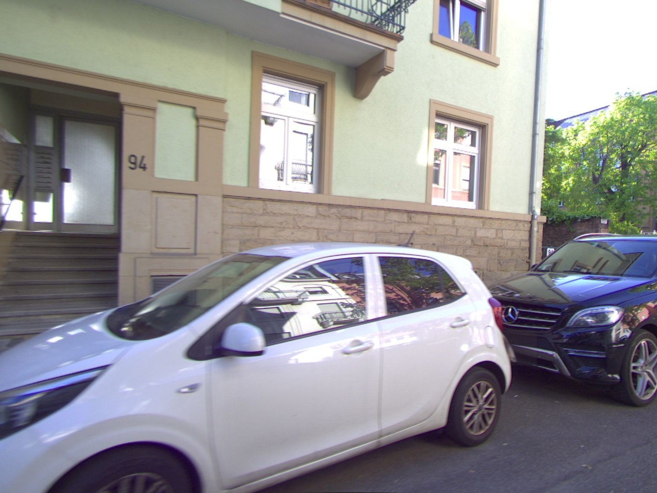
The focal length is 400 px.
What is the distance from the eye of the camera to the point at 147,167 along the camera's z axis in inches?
228

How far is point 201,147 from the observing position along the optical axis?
6.06 m

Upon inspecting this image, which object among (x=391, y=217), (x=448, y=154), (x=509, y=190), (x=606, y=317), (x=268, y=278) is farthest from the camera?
(x=509, y=190)

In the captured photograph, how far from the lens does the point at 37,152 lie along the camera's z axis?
308 inches

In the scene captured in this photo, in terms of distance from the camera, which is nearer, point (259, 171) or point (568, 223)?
point (259, 171)

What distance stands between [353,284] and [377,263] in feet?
0.71

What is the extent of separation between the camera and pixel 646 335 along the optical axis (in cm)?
388

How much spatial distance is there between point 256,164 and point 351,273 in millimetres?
4565

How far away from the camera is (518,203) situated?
945 cm

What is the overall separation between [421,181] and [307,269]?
614cm

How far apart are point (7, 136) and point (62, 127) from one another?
85 cm

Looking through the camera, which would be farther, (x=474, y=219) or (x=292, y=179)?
(x=474, y=219)

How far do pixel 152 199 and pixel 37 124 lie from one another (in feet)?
12.4

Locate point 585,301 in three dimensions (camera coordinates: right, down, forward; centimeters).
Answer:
(253, 52, 379)

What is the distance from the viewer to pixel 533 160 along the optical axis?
31.7ft

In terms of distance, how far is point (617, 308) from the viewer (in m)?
3.60

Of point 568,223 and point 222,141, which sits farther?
point 568,223

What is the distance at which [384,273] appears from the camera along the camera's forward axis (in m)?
2.68

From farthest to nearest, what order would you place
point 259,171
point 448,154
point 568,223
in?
1. point 568,223
2. point 448,154
3. point 259,171

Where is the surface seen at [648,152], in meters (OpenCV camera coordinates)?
(29.99, -8.46, 35.91)

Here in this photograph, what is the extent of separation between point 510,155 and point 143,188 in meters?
7.78

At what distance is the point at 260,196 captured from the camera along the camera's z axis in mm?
6541

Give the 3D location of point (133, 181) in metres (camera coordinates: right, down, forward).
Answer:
(-2.64, -0.85, 5.71)
